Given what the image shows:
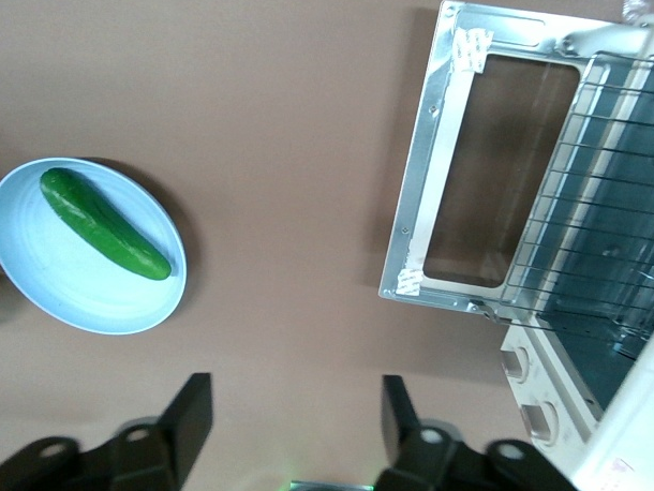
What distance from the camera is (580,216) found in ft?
1.291

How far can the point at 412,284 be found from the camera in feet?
1.449

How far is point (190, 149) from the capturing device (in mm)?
434

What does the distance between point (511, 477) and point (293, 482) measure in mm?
680

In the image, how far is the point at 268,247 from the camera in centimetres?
48.0

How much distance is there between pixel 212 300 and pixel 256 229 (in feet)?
0.387

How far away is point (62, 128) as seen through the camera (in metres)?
0.432

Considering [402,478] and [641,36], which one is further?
[641,36]

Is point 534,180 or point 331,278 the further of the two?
point 331,278

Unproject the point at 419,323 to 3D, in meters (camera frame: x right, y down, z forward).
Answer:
(0.115, 0.097, 0.514)

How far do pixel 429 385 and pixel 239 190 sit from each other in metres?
0.358

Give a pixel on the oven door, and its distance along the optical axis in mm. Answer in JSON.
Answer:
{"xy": [421, 199], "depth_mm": 401}

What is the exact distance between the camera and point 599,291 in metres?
0.420

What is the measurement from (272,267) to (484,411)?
1.174 feet

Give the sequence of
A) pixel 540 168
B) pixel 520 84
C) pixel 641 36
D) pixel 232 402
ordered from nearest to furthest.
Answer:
1. pixel 641 36
2. pixel 520 84
3. pixel 540 168
4. pixel 232 402

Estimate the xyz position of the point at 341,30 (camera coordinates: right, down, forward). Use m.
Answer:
(0.013, -0.197, 0.376)

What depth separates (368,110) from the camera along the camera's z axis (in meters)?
0.406

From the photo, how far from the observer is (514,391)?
0.434 metres
